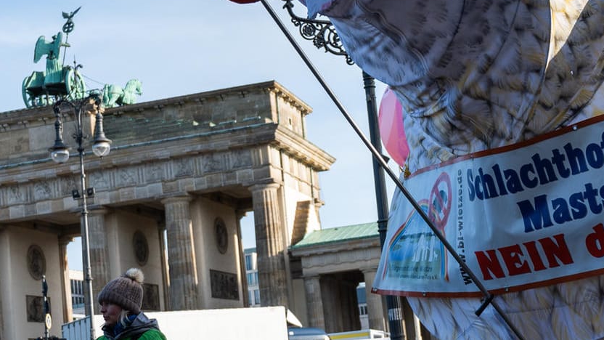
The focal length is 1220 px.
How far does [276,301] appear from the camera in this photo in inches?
2144

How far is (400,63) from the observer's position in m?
4.25

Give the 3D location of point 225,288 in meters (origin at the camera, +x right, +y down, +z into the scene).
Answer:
(-3.73, 5.76, 59.65)

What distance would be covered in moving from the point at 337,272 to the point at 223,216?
23.0 feet

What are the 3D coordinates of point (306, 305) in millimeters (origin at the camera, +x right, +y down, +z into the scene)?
(219, 6417, 58390)

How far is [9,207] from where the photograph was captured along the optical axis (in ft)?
193

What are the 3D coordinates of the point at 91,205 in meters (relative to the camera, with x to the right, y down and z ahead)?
(-9.94, 1.68, 57.41)

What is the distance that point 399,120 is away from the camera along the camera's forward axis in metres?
5.93

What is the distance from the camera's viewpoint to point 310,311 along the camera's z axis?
2283 inches

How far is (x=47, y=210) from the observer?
5794 cm

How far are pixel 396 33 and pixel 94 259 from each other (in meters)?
56.3

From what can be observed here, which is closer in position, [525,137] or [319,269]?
[525,137]

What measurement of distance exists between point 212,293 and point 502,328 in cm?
5345

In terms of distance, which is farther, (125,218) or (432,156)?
(125,218)

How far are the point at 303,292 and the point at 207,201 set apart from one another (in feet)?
20.9

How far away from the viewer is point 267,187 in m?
55.5

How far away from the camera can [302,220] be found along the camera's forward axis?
200ft

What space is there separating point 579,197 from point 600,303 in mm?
367

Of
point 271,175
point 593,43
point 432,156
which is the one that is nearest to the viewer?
point 593,43

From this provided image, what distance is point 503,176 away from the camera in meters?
4.39

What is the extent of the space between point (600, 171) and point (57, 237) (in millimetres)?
62795

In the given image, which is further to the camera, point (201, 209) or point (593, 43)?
point (201, 209)

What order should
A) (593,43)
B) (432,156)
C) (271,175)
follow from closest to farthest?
(593,43) → (432,156) → (271,175)
